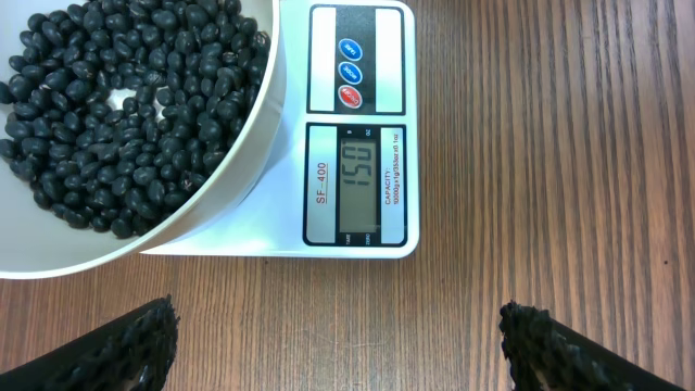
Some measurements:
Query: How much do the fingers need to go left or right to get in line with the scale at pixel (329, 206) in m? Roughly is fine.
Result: 0.01 to the left
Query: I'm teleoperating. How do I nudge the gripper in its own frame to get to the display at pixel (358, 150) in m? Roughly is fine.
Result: 0.01 to the right, 0.01 up and 0.12 forward
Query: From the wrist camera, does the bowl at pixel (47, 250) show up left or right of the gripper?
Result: left
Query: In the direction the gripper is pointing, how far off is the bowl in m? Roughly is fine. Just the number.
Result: 0.05
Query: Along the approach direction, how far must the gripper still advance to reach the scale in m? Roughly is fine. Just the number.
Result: 0.10
